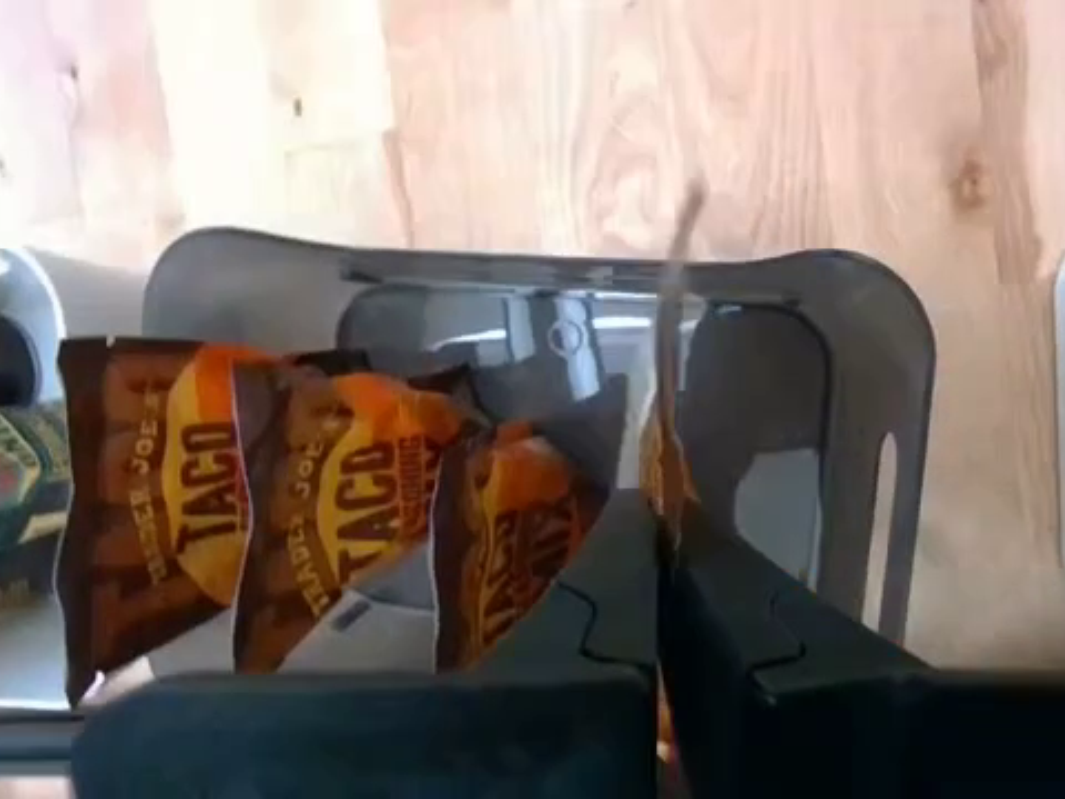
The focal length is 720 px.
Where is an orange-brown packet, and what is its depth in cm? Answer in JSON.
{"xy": [156, 531], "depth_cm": 17.6}
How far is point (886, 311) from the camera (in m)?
0.159
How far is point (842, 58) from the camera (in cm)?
22.2
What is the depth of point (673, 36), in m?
0.232
